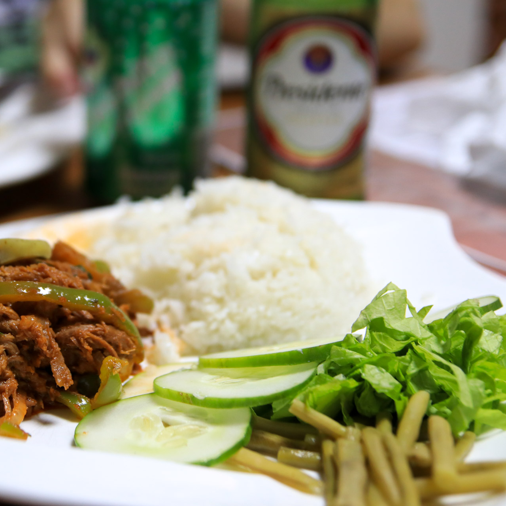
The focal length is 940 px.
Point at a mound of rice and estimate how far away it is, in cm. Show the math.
Location: (239, 265)
Edge pixels: (95, 240), (369, 288)
Size in pixels = sqrt((369 - 95)**2 + (288 - 240)**2) = 278 px
Real size ~ 10.9 cm
Depth = focal length * real size / size in pixels = 940 * 10.9 / 278 = 36.9 cm
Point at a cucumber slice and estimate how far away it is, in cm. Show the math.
Location: (165, 430)
Edge pixels: (76, 425), (250, 433)
Size in pixels = sqrt((250 - 76)**2 + (433 - 425)**2) = 174 px
Real size ~ 5.3 cm
Depth = focal length * real size / size in pixels = 940 * 5.3 / 174 = 28.6 cm
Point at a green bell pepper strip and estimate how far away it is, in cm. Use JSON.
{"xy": [44, 295], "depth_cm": 30.7}
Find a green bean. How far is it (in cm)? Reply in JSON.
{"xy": [467, 483], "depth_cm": 24.7}
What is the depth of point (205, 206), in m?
0.412
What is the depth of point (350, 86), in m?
0.457
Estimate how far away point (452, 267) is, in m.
0.368
